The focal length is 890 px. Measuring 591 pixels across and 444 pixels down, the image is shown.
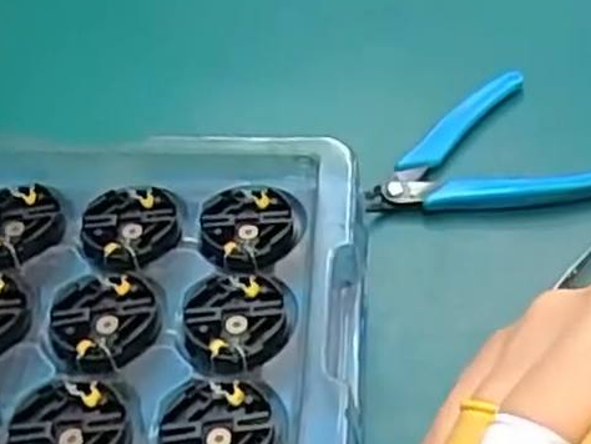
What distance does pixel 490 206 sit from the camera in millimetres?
388

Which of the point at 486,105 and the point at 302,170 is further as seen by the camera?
the point at 486,105

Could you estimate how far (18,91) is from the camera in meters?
0.609

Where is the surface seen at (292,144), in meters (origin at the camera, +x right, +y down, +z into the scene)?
(-0.001, -0.027, 0.315)

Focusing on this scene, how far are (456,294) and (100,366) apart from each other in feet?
0.502

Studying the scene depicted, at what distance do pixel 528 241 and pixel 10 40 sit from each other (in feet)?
1.231

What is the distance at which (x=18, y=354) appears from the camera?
278 millimetres

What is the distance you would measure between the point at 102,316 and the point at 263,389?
0.058m

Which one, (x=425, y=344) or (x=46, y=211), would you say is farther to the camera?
(x=425, y=344)

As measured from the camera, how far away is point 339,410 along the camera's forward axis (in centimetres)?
24.4

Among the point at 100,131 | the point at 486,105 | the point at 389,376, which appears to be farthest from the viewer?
the point at 100,131

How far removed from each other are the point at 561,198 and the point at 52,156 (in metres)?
0.210

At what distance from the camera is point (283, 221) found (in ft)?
0.994

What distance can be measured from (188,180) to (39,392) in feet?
0.299

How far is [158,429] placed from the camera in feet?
0.841

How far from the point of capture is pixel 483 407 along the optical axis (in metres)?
0.181

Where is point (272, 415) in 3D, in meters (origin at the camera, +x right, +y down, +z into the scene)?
(-0.006, 0.053, 0.256)

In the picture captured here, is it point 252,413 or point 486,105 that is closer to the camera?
point 252,413

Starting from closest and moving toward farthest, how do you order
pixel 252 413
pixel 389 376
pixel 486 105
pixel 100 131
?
pixel 252 413 < pixel 389 376 < pixel 486 105 < pixel 100 131

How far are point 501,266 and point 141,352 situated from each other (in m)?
0.163

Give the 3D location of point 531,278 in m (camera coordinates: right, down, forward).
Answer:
(0.099, 0.024, 0.368)

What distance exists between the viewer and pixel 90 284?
29.1 cm

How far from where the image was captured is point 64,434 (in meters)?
0.260
